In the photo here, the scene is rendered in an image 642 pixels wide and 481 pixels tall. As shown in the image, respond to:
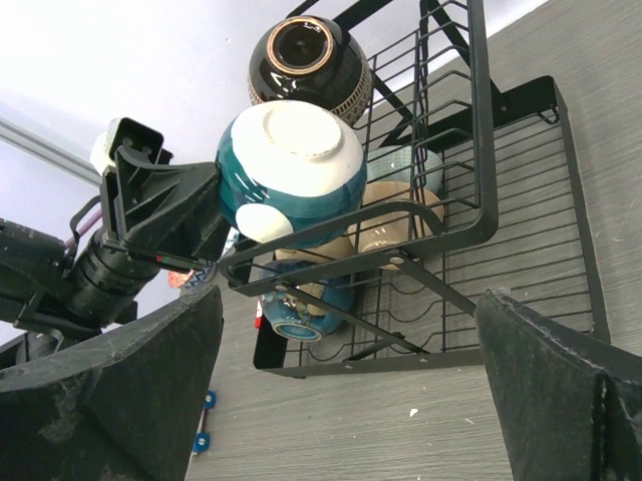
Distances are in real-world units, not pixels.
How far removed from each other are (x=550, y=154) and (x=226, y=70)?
540mm

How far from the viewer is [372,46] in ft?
2.24

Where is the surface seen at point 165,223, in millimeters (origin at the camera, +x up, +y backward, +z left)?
(12, -314, 108)

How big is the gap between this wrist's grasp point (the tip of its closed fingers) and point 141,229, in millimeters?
212

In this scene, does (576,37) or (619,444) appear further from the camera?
(576,37)

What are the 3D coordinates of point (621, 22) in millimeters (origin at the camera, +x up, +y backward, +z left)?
(252, -471, -346)

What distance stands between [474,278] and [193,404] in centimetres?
38.2

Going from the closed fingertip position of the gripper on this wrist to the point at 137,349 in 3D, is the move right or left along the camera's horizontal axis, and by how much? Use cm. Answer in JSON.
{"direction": "left", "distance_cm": 4.9}

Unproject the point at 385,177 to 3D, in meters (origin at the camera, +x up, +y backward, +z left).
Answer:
(0.068, -0.472, -0.072)

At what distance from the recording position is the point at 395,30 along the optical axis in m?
0.66

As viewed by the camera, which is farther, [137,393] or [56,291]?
[56,291]

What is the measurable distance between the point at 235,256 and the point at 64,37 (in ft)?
2.08

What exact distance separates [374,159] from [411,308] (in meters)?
0.18

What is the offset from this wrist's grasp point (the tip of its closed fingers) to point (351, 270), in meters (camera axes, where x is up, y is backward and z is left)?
(0.001, -0.127, -0.011)

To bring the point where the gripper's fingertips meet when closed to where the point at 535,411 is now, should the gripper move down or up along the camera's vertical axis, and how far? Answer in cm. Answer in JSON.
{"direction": "down", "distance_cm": 2.1}

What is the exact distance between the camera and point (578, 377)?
79 mm

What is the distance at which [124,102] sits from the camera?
827 mm

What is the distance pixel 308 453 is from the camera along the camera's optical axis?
0.53m

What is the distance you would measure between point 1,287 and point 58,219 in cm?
65.3

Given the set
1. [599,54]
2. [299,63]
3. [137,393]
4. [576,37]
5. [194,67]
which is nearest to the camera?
[137,393]

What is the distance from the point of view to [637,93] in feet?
1.38

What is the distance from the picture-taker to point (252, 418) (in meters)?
0.62

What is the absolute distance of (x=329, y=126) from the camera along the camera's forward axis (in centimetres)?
29.5

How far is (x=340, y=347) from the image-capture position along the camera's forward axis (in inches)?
21.89

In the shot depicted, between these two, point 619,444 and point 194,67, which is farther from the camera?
point 194,67

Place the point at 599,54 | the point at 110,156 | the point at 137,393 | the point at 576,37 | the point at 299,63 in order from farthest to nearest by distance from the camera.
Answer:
the point at 576,37 > the point at 599,54 > the point at 110,156 > the point at 299,63 > the point at 137,393

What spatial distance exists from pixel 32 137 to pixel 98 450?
101.5cm
